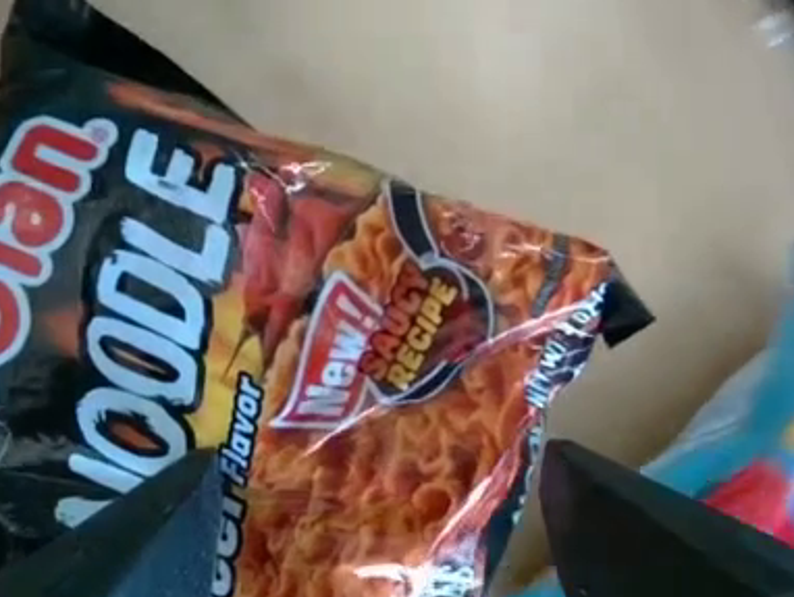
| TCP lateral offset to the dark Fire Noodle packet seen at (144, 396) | left by 3.2 cm |
